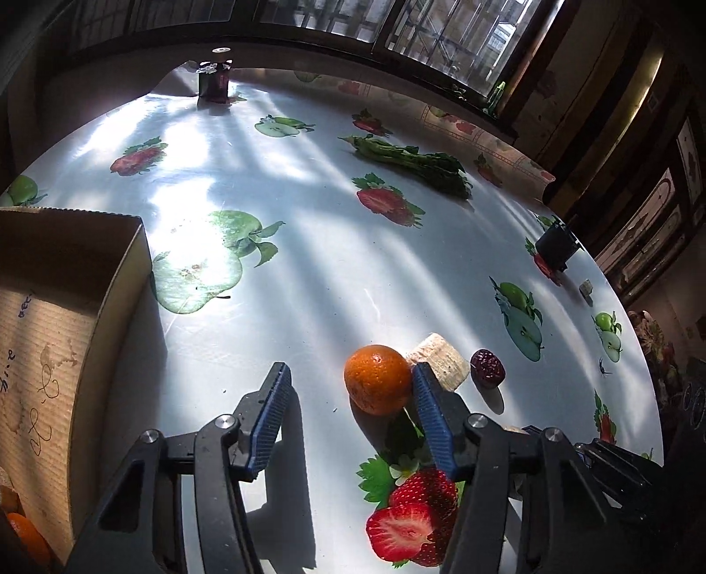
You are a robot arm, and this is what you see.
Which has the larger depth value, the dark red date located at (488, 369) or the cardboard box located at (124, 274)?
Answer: The dark red date
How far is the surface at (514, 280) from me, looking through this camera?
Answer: ~10.2 in
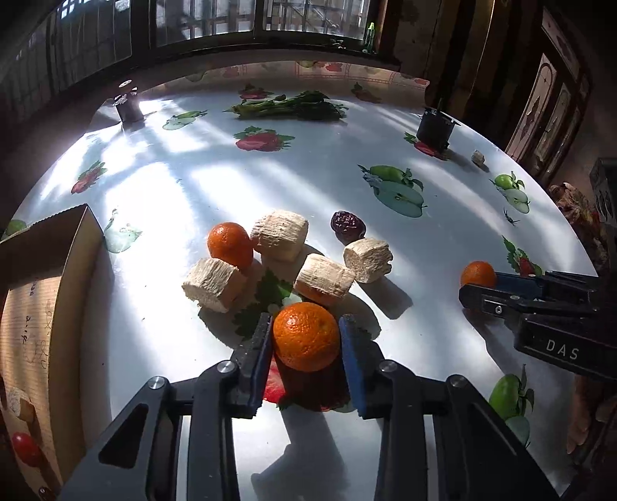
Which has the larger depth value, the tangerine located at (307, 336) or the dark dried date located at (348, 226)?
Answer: The dark dried date
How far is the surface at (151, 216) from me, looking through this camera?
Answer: ~7.0 in
